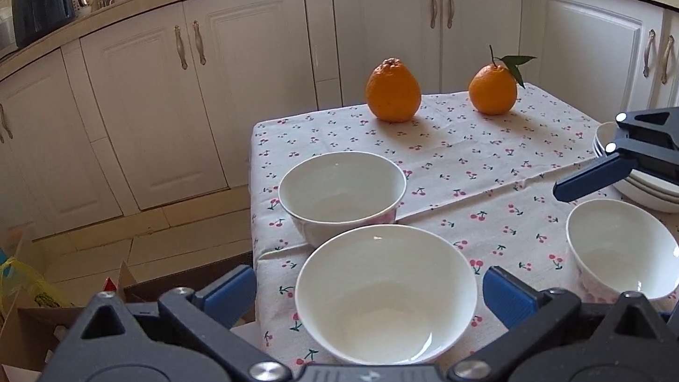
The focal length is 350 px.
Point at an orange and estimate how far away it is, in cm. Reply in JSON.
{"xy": [393, 90], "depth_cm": 47.6}
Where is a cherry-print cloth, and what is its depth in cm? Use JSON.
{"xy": [481, 177], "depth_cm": 38.9}
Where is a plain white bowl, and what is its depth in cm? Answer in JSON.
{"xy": [621, 248], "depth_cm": 25.0}
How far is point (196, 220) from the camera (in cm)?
121.5
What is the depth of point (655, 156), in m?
0.142
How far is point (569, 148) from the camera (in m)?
0.442
